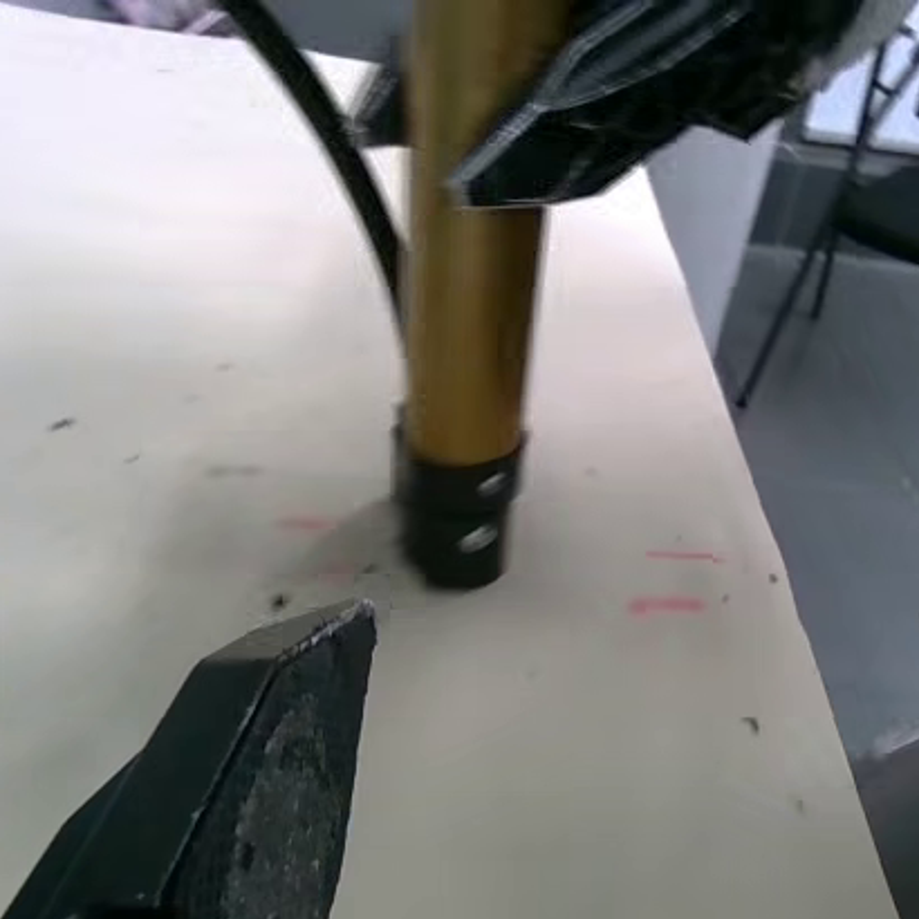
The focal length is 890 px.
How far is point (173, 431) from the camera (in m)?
0.25
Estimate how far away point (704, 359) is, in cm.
32.9
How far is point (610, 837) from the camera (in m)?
0.17
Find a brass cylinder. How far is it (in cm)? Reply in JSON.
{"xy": [476, 50], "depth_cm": 13.3}
